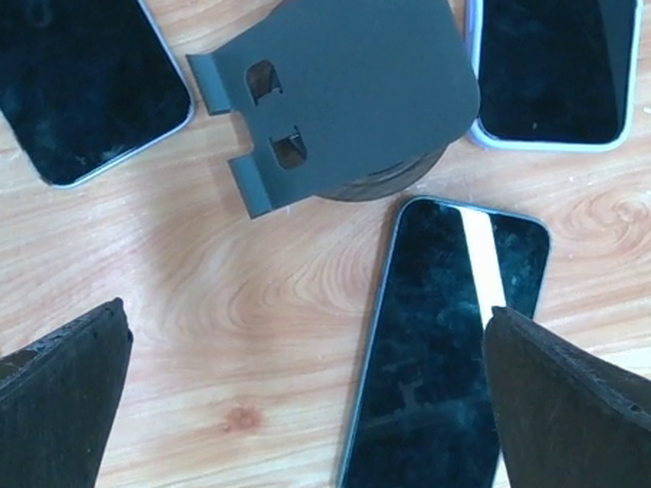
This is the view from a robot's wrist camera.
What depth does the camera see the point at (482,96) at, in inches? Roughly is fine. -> 10 in
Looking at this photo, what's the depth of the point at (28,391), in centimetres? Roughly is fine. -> 9 cm
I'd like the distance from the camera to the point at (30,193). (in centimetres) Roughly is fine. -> 25 cm
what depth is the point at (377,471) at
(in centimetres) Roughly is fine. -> 28 cm
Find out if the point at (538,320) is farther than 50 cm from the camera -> no
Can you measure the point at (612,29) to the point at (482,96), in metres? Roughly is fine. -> 0.07 m
